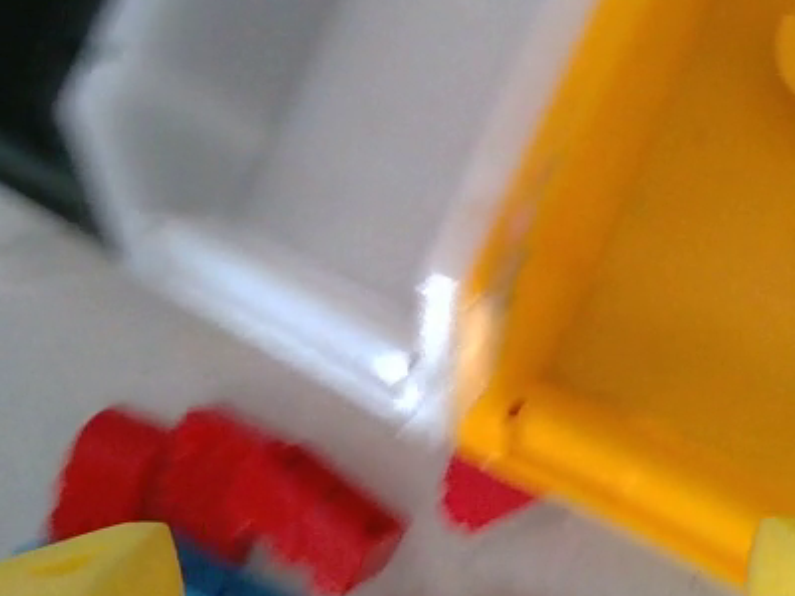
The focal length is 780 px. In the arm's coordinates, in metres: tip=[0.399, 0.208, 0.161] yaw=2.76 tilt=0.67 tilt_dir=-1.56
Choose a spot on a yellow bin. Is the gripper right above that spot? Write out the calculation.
Yellow bin: pixel (615, 444)
Spot straight below the gripper: (582, 472)
Offset right in the image ≈ 0.008 m
Offset up in the image ≈ 0.007 m
Image right, in the arm's axes = (cos(yaw), sin(yaw)) = (cos(2.76), sin(2.76)) = (-0.928, 0.372)
Image up, in the arm's axes = (-sin(yaw), cos(yaw)) = (-0.372, -0.928)
Move = offset right * image right + offset up * image up = 0.008 * (-0.928, 0.372) + 0.007 * (-0.372, -0.928) = (-0.010, -0.004) m
Goal = tip + move = (0.399, 0.208) + (-0.010, -0.004) = (0.389, 0.204) m
Length of the move = sqrt((-0.010)^2 + (-0.004)^2) = 0.011 m
Lined up (within 0.02 m)? 0.011 < 0.02, so yes
